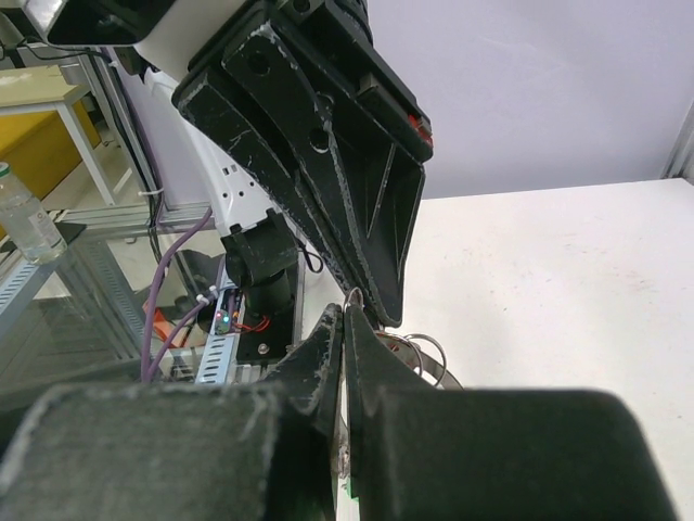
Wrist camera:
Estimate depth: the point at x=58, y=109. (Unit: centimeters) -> roughly 169.7 centimeters
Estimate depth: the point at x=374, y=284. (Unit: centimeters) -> roughly 16.9 centimeters
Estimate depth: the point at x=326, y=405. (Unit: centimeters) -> roughly 6.7 centimeters
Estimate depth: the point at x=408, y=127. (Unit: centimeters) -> roughly 18.6 centimeters
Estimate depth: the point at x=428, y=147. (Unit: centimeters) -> roughly 19.7 centimeters
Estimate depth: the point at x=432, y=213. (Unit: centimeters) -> roughly 74.6 centimeters
